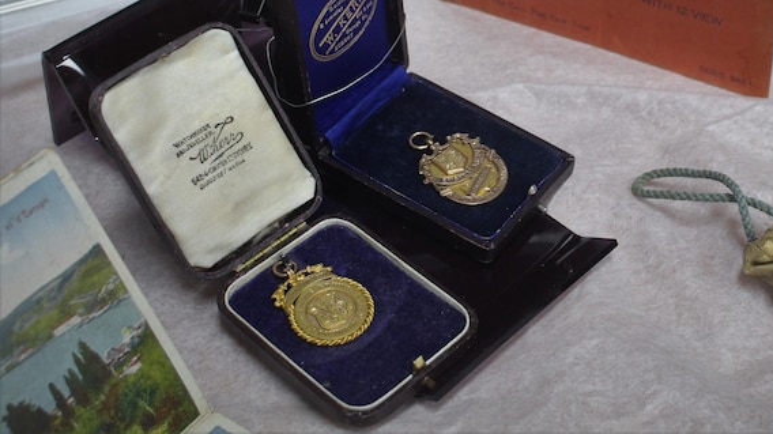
<question>What's the camera depth reading for the gold medal at (323, 304)? Roughly is fine.</question>
<answer>about 23 inches</answer>
